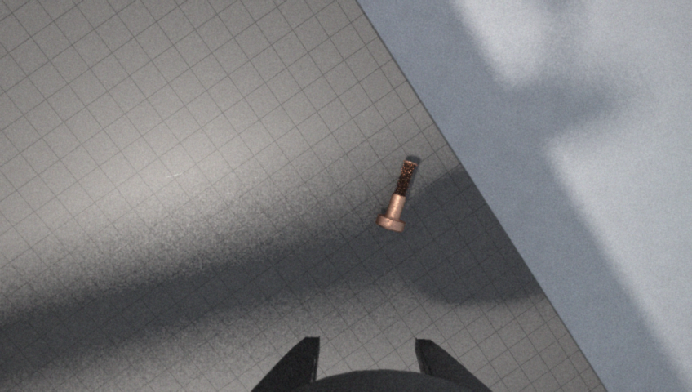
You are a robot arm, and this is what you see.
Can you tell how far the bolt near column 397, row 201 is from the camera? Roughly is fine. 0.26 meters
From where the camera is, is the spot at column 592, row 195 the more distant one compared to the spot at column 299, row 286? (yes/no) yes
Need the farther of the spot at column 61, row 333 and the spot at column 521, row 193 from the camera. the spot at column 521, row 193
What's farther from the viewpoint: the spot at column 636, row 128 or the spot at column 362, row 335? the spot at column 636, row 128
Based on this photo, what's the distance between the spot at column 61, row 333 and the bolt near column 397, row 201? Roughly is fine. 0.24 meters
